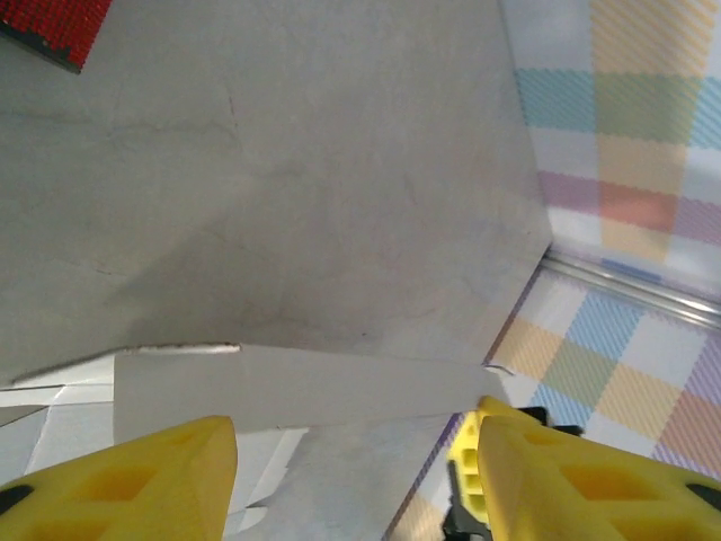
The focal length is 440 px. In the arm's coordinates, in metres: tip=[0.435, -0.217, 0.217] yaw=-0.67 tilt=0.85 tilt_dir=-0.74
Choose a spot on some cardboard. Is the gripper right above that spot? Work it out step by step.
Cardboard: pixel (268, 388)
Going straight down, the gripper lands at: (46, 218)
Error right in the picture ≈ 0.012 m
Error up in the picture ≈ -0.023 m
Picture right, in the arm's axes = (cos(yaw), sin(yaw)) = (cos(-0.67), sin(-0.67)) = (0.784, -0.621)
Picture up, in the arm's axes = (-sin(yaw), cos(yaw)) = (0.621, 0.784)
Move = error right × picture right + error up × picture up = 0.012 × (0.784, -0.621) + (-0.023) × (0.621, 0.784) = (-0.005, -0.025) m
New position = tip + move = (0.435, -0.217) + (-0.005, -0.025) = (0.430, -0.242) m
Distance to move = √((-0.005)² + (-0.025)²) = 0.025 m
Lined up (within 0.02 m)? 0.025 ≥ 0.02, so no
